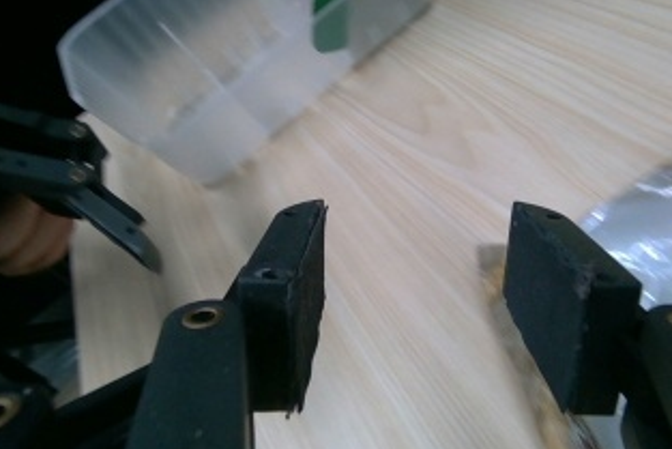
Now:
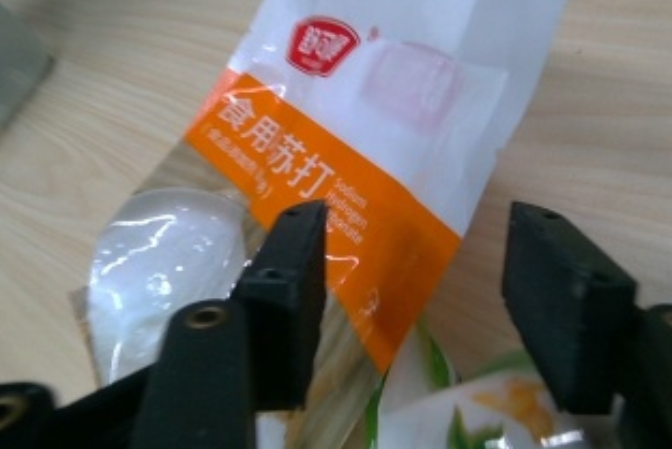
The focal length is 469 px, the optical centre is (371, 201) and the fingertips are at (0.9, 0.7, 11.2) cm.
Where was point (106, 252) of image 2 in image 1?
[601, 219]
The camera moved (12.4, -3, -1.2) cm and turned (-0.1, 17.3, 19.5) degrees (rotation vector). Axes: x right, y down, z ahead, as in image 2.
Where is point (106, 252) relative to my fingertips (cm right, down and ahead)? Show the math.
Match in image 1: (601, 219)
Lens distortion: small
Corrected for the turn = (601, 219) rotated by (0.1, -17.3, -19.5) degrees = (440, 168)
Parallax in x = 440 - 106 = 334 px
Pixels from centre = 440 - 371 = 69 px
Depth = (focal length * move right - pixels from centre * move ahead) / parallax = (469 * 12.4 - 69 * (-1.2)) / 334 = (5815.6 - (-82.8)) / 334 = 5898.4 / 334 = 17.7 cm
Right of the camera = (x - centre x) * depth / focal length = (106 - 371) * 17.7 / 469 = -10.0 cm
Down from the camera = (y - centre y) * depth / focal length = (252 - 201) * 17.7 / 469 = 1.9 cm
From the fingertips = (right, down, depth) - fingertips = (-10.0, 1.9, 17.7) - (0.9, 0.7, 11.2) = (-10.9, 1.2, 6.5) cm
Between the fingers? no
